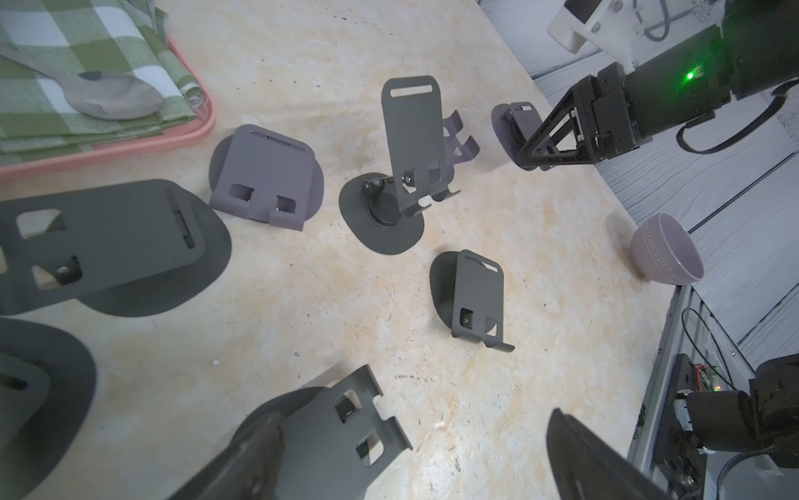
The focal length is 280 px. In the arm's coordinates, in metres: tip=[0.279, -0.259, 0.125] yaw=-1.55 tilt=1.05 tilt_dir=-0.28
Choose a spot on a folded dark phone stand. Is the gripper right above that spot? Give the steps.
Folded dark phone stand: pixel (329, 436)
Where the gripper would land: (337, 425)
Offset right in the picture ≈ -0.004 m
Offset up in the picture ≈ -0.006 m
Picture right, in the arm's axes = (cos(yaw), sin(yaw)) = (cos(-1.55), sin(-1.55)) = (0.021, -1.000)
Picture up, in the arm's axes = (-sin(yaw), cos(yaw)) = (1.000, 0.021)
Move = offset right × picture right + offset up × picture up = -0.004 × (0.021, -1.000) + (-0.006) × (1.000, 0.021) = (-0.006, 0.004) m
New position = tip + move = (0.279, -0.259) + (-0.006, 0.004) = (0.273, -0.255) m
Length of the move = √((-0.006)² + 0.004²) = 0.007 m
Lined up (within 0.02 m)? 0.007 < 0.02, so yes
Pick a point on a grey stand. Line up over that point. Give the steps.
Grey stand: pixel (413, 129)
Where the gripper would land: (337, 425)
Offset right in the picture ≈ 0.013 m
Offset up in the picture ≈ 0.169 m
Picture right, in the arm's axes = (cos(yaw), sin(yaw)) = (cos(-1.55), sin(-1.55)) = (0.021, -1.000)
Picture up, in the arm's axes = (-sin(yaw), cos(yaw)) = (1.000, 0.021)
Move = offset right × picture right + offset up × picture up = 0.013 × (0.021, -1.000) + 0.169 × (1.000, 0.021) = (0.169, -0.009) m
New position = tip + move = (0.279, -0.259) + (0.169, -0.009) = (0.448, -0.268) m
Length of the move = √(0.169² + (-0.009)²) = 0.169 m
Already lined up (within 0.02 m)? 0.169 ≥ 0.02, so no
